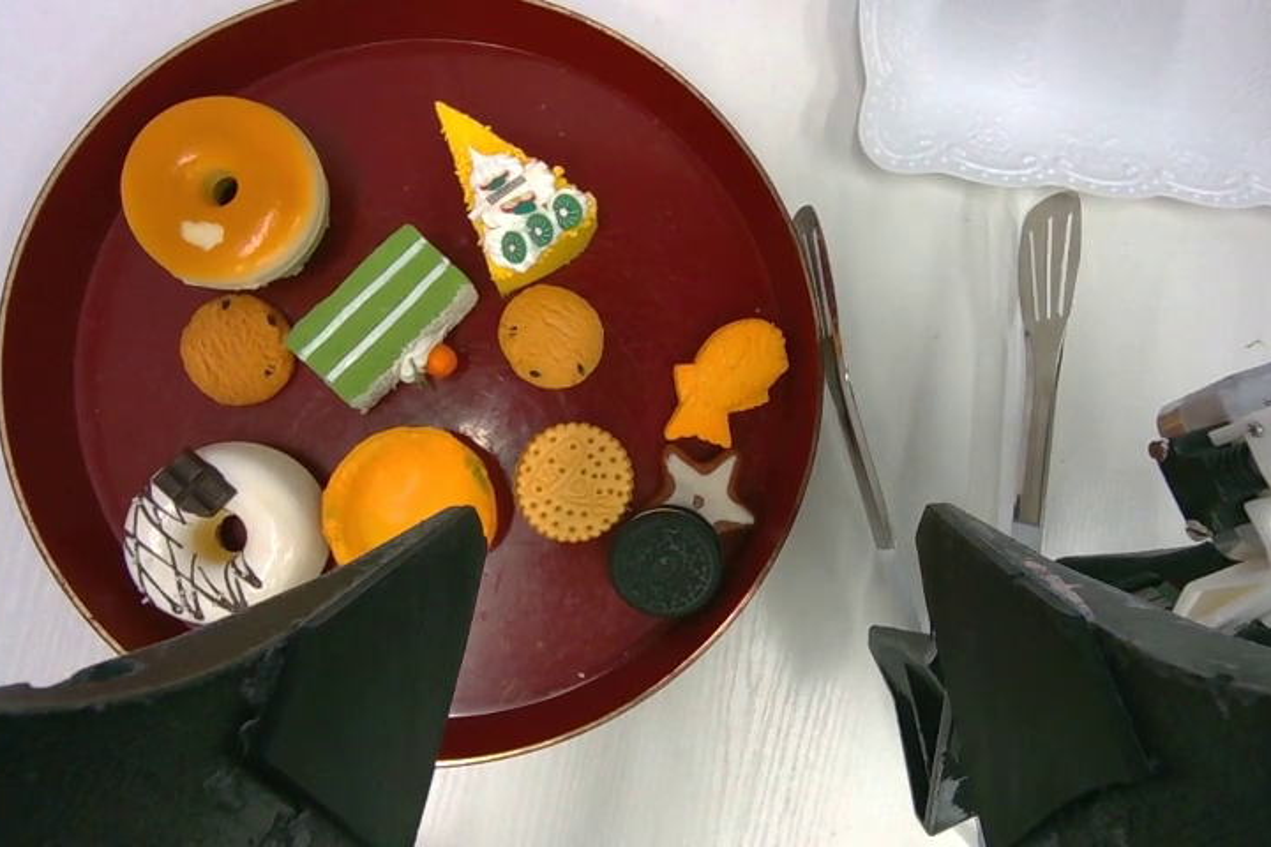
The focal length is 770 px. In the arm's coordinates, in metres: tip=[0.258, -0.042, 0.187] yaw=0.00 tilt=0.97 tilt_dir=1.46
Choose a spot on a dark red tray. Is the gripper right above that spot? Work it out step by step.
Dark red tray: pixel (689, 265)
Spot straight below the gripper: (645, 504)
Gap right in the picture ≈ 0.020 m
Gap up in the picture ≈ 0.101 m
Picture right, in the arm's axes = (cos(yaw), sin(yaw)) = (cos(0.00), sin(0.00)) = (1.000, 0.000)
Picture up, in the arm's axes = (-sin(yaw), cos(yaw)) = (0.000, 1.000)
Move = gap right · picture right + gap up · picture up = 0.020 · (1.000, 0.000) + 0.101 · (0.000, 1.000) = (0.020, 0.101) m
New position = tip + move = (0.258, -0.042) + (0.020, 0.101) = (0.278, 0.059) m
Length of the move = √(0.020² + 0.101²) = 0.103 m
Lined up (within 0.02 m)? 0.103 ≥ 0.02, so no
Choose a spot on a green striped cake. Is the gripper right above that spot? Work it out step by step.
Green striped cake: pixel (403, 299)
Spot straight below the gripper: (645, 504)
Gap right in the picture ≈ -0.090 m
Gap up in the picture ≈ 0.077 m
Picture right, in the arm's axes = (cos(yaw), sin(yaw)) = (cos(0.00), sin(0.00)) = (1.000, 0.000)
Picture up, in the arm's axes = (-sin(yaw), cos(yaw)) = (0.000, 1.000)
Move = gap right · picture right + gap up · picture up = -0.090 · (1.000, 0.000) + 0.077 · (0.000, 1.000) = (-0.090, 0.077) m
New position = tip + move = (0.258, -0.042) + (-0.090, 0.077) = (0.168, 0.035) m
Length of the move = √((-0.090)² + 0.077²) = 0.118 m
Lined up (within 0.02 m)? 0.118 ≥ 0.02, so no
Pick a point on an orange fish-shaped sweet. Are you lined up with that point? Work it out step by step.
Orange fish-shaped sweet: pixel (731, 374)
Spot straight below the gripper: (645, 504)
Gap right in the picture ≈ 0.035 m
Gap up in the picture ≈ 0.052 m
Picture right, in the arm's axes = (cos(yaw), sin(yaw)) = (cos(0.00), sin(0.00)) = (1.000, 0.000)
Picture up, in the arm's axes = (-sin(yaw), cos(yaw)) = (0.000, 1.000)
Move = gap right · picture right + gap up · picture up = 0.035 · (1.000, 0.000) + 0.052 · (0.000, 1.000) = (0.035, 0.052) m
New position = tip + move = (0.258, -0.042) + (0.035, 0.052) = (0.293, 0.010) m
Length of the move = √(0.035² + 0.052²) = 0.063 m
Lined up (within 0.02 m)? 0.063 ≥ 0.02, so no
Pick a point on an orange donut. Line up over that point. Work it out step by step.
Orange donut: pixel (221, 175)
Spot straight below the gripper: (645, 504)
Gap right in the picture ≈ -0.153 m
Gap up in the picture ≈ 0.120 m
Picture right, in the arm's axes = (cos(yaw), sin(yaw)) = (cos(0.00), sin(0.00)) = (1.000, 0.000)
Picture up, in the arm's axes = (-sin(yaw), cos(yaw)) = (0.000, 1.000)
Move = gap right · picture right + gap up · picture up = -0.153 · (1.000, 0.000) + 0.120 · (0.000, 1.000) = (-0.153, 0.120) m
New position = tip + move = (0.258, -0.042) + (-0.153, 0.120) = (0.105, 0.078) m
Length of the move = √((-0.153)² + 0.120²) = 0.194 m
Lined up to begin with (within 0.02 m)? 0.194 ≥ 0.02, so no
